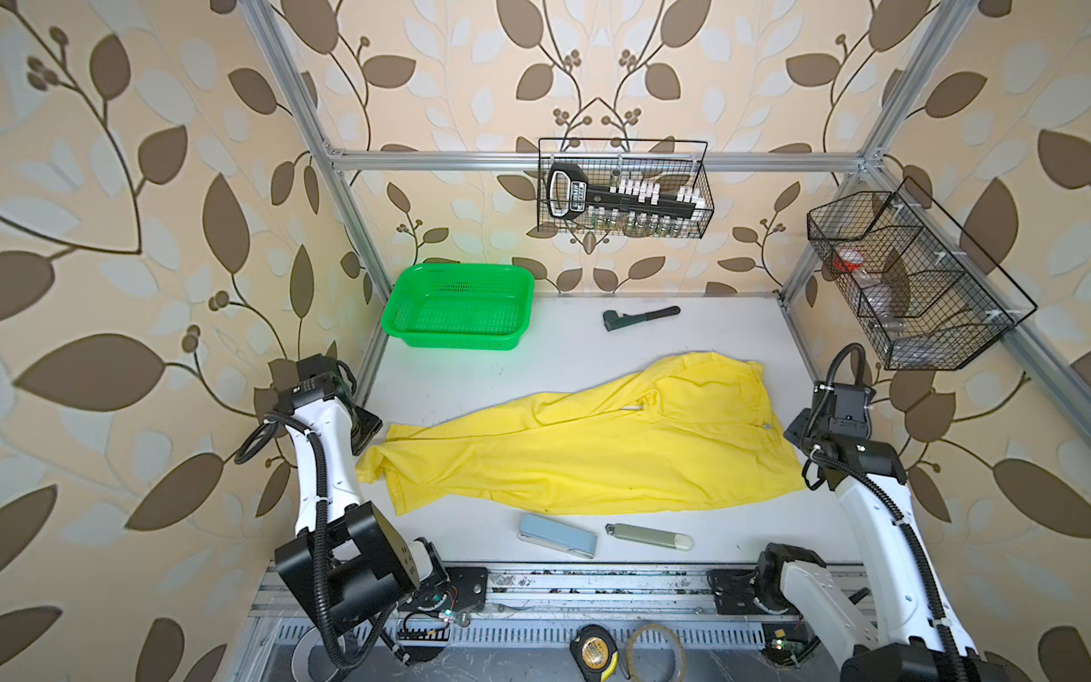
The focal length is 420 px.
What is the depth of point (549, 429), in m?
0.953
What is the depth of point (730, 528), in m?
0.838
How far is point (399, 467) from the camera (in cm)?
83.4
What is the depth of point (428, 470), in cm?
88.5
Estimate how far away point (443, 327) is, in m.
1.160
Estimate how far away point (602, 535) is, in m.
0.817
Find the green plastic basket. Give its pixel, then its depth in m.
(438, 306), 1.205 m
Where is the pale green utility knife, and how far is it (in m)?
(656, 537), 0.811 m
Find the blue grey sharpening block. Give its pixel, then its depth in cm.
(536, 527), 78.7 cm
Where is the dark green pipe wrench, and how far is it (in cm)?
(612, 320), 115.6 cm
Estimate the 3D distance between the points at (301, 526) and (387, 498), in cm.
49.3
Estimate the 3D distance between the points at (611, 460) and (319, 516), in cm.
60.7
